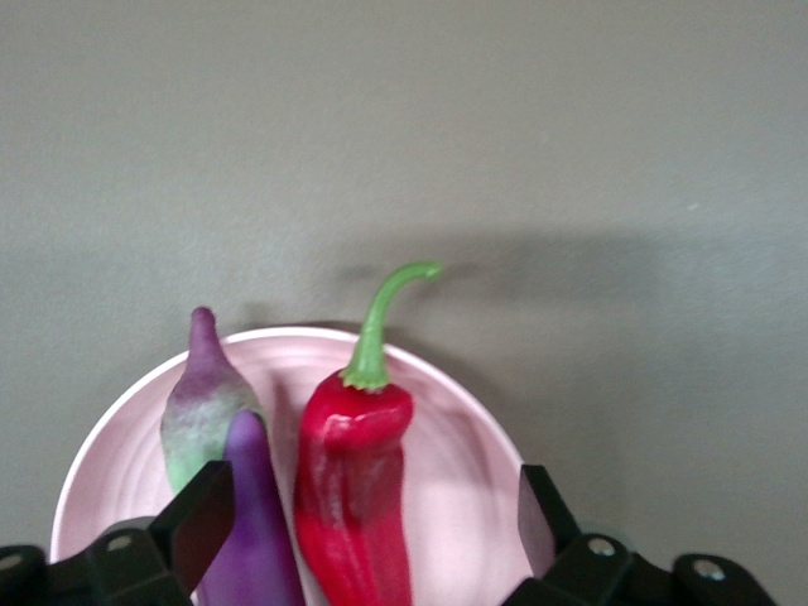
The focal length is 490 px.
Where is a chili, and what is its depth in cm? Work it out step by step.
Position in the image: (355, 480)
Opposite edges: (299, 428), (401, 437)
Size in pixels = sqrt((401 - 299)^2 + (437 - 428)^2) = 102 px
Physical size: about 3.8 cm
Depth = focal length * physical size / size in pixels = 490 * 3.8 / 102 = 18.3 cm
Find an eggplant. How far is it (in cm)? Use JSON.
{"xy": [203, 409], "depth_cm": 16.8}
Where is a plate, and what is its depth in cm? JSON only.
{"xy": [467, 436], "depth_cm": 20.4}
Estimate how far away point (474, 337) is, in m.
0.214
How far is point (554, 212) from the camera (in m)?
0.211
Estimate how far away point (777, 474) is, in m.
0.219
